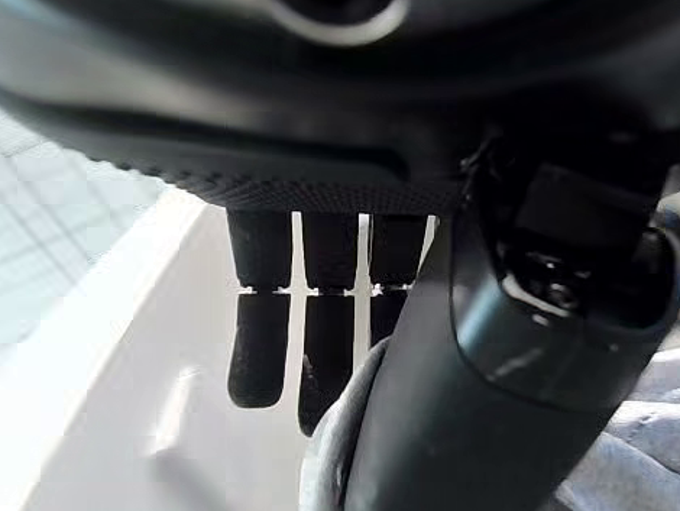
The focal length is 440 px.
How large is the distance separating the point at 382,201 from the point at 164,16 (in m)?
0.04

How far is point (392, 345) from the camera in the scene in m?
0.08

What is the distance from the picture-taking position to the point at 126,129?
66 mm

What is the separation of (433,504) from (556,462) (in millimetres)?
25

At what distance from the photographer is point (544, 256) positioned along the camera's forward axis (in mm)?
59

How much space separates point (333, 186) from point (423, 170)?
0.67 inches

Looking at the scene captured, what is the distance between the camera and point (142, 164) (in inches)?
2.96

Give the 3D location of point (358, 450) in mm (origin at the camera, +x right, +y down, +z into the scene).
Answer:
(4, 41, 89)

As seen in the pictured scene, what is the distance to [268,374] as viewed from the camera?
146mm

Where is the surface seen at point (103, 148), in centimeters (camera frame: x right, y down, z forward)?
(-3.5, -1.6, 7.1)

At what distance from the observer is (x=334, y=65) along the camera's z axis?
0.176 ft

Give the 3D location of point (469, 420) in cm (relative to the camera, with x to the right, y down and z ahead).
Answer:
(2.0, 2.5, 6.3)

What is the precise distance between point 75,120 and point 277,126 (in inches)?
1.10

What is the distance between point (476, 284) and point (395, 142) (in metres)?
0.02

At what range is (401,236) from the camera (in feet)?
0.47

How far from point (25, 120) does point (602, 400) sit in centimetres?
9.0

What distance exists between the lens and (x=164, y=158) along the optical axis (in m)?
0.07

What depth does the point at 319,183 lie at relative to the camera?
0.08m
